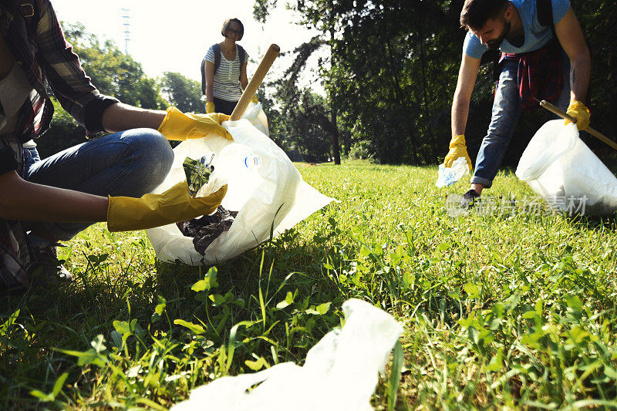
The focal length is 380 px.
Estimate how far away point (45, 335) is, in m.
0.814
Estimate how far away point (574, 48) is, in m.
1.492
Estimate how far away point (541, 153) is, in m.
1.427
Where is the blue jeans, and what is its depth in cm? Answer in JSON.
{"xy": [102, 170], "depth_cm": 107.7}
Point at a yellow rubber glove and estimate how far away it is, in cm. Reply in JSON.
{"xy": [160, 209], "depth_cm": 97.2}
